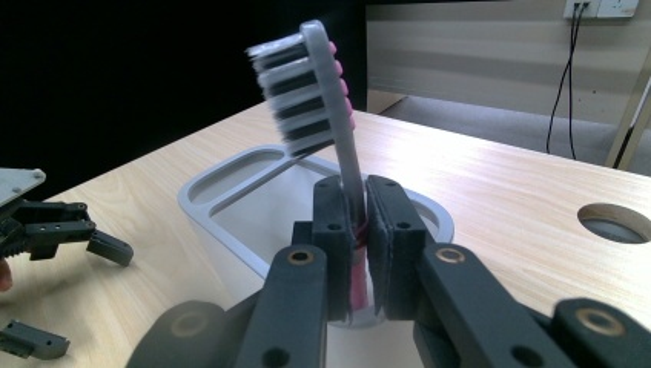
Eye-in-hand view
How far would I have to move to get from the toothbrush at pixel 307,85 to the pale grey open container at pixel 232,172 in a straight line? A rough figure will do. Write numbers in words. fifteen centimetres
Let me know the depth of the spot at 470,57. A rough figure will do. Write numbers in words. one hundred thirty-five centimetres
The spot at 212,111 vs the toothbrush at pixel 307,85: is the first one nearer the camera? Reply YES or NO. NO
which of the pale grey open container at pixel 232,172 and the spot at 195,140 does the camera see from farther away the spot at 195,140
Say which is more distant from the camera: the spot at 444,80 or the spot at 188,167. the spot at 444,80
